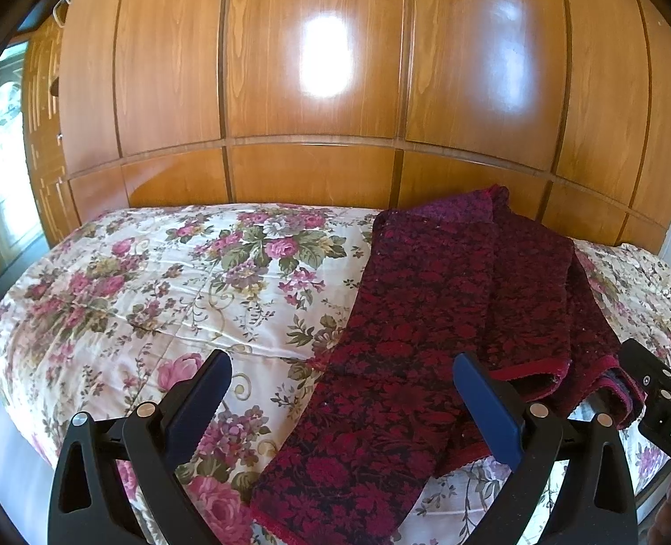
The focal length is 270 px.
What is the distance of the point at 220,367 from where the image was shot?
0.096 metres

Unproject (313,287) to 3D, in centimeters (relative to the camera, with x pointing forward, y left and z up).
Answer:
(34.0, 2.8, -1.9)

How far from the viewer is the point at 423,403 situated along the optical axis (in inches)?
6.55

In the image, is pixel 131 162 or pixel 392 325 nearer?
pixel 392 325

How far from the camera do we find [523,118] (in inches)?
16.58

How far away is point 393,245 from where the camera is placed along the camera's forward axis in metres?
0.336

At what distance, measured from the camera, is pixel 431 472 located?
126 millimetres

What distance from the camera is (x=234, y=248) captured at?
40.8 cm

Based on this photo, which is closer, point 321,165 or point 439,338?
point 439,338

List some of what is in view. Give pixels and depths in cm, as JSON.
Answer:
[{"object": "glossy wooden panelled wall", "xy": [321, 114], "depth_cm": 49.7}, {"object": "white floral quilt", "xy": [165, 291], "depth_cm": 31.8}]

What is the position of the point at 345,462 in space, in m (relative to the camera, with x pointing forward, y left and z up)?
(0.138, -0.005, -0.117)

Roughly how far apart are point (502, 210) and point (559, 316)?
359 mm

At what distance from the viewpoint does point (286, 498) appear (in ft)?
0.392

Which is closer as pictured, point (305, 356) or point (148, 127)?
point (305, 356)

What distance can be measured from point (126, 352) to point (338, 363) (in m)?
0.235

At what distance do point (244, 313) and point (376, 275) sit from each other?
155 mm

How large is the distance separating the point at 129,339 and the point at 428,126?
2.043 ft

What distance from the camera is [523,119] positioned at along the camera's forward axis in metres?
0.423
